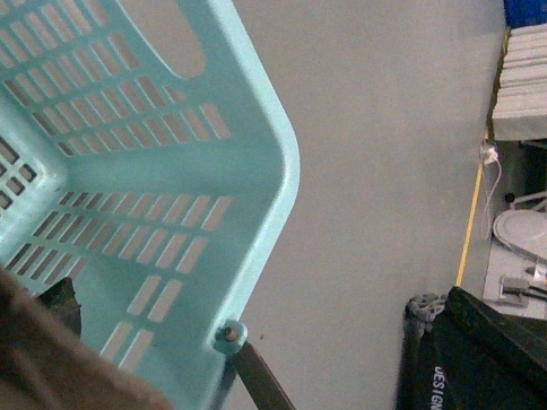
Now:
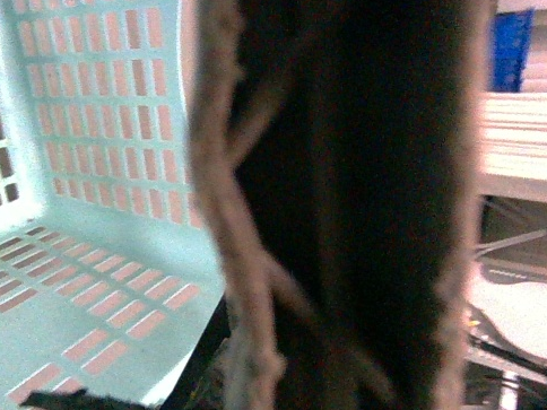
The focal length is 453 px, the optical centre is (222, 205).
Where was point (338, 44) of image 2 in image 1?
moved
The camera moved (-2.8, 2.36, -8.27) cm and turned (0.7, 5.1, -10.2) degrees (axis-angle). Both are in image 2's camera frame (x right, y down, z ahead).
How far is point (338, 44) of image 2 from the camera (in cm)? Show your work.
Same point in image 1: it moved, so can't triangulate
Depth by eye ≈ 6.3 cm
